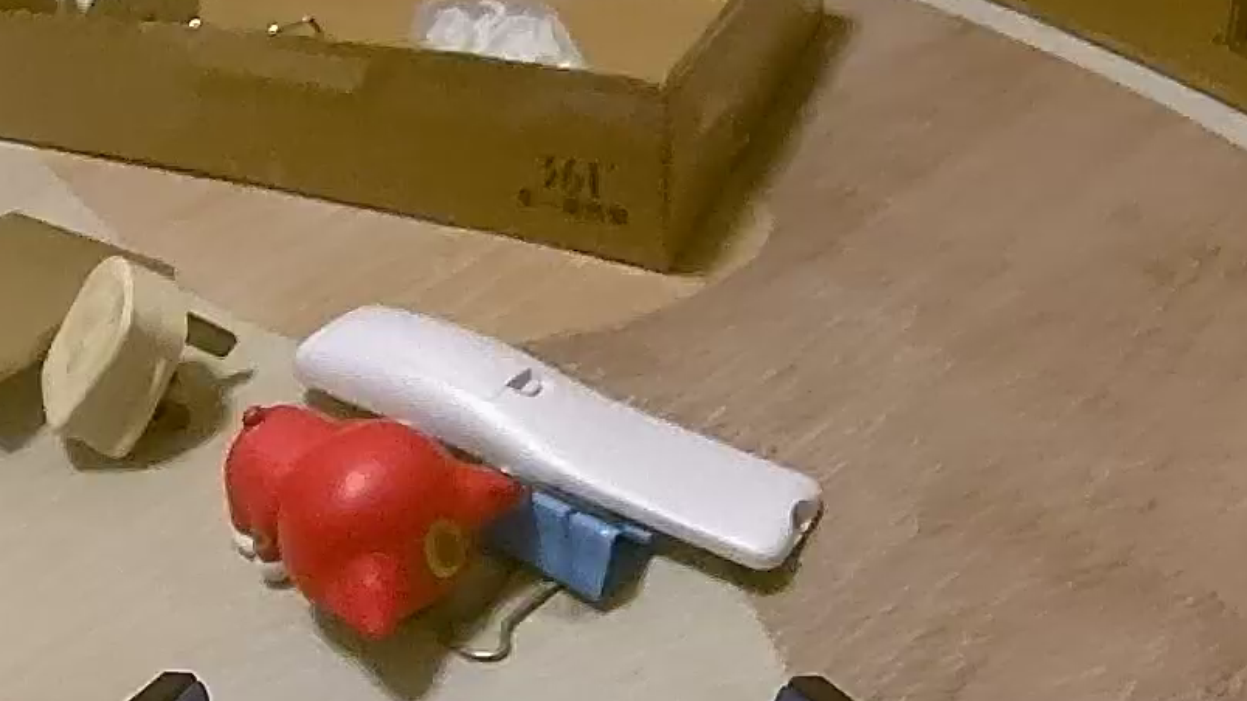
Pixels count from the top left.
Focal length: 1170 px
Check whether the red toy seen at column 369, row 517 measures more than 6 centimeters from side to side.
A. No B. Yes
A.
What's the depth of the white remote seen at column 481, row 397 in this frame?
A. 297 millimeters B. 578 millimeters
A.
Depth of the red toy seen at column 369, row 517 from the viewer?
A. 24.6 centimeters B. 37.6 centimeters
A.
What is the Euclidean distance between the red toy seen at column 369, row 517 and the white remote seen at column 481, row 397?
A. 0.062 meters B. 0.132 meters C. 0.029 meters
A.
